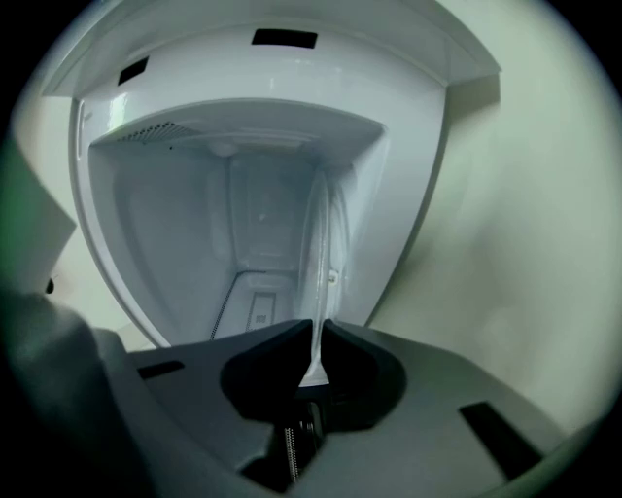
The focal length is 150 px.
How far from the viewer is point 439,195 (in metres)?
0.069

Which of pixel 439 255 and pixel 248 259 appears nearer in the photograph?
pixel 439 255

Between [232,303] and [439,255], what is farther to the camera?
[232,303]

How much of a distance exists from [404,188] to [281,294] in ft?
1.117

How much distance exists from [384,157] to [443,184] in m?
0.044

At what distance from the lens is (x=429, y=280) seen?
0.077 metres

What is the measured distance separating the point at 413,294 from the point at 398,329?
0.104 feet

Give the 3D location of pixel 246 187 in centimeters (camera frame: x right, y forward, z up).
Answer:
(-15.0, 28.6, 13.1)

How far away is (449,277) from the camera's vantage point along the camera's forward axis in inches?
2.51

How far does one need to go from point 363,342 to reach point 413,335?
4.7 centimetres

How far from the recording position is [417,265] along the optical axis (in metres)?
0.086

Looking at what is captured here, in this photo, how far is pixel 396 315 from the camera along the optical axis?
9.9 centimetres

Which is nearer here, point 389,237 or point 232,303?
point 389,237

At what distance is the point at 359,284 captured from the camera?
9.1 cm

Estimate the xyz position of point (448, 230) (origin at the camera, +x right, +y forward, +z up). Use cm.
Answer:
(7.5, 6.5, 1.0)

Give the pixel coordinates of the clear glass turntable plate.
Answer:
[321,253]

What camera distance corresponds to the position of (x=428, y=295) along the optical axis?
0.076m

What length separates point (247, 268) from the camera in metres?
0.375
